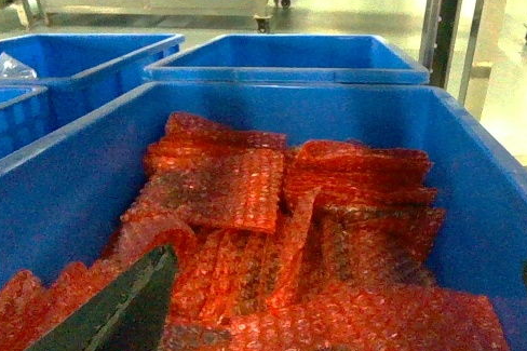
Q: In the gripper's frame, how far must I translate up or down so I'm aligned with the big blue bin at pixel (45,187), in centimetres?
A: Down by 10.2 cm.
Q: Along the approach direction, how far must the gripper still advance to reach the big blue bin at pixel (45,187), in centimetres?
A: Approximately 17.8 cm.
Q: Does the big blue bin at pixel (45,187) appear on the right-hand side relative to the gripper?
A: no
